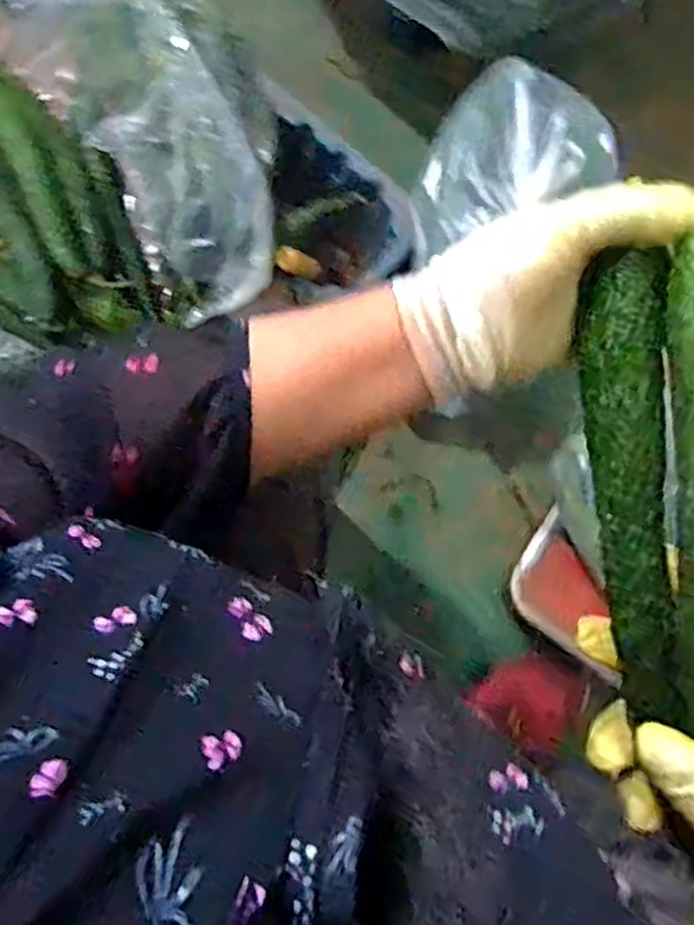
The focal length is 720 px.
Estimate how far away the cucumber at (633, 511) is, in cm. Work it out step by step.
Endpoints: (621, 249), (636, 716)
True span ≈ 21.6 cm
Span in the image = sqrt((636 - 621)^2 + (716 - 249)^2) = 467 px
Distance = focal length * true span / span in the image = 720 * 21.6 / 467 = 33.3 cm
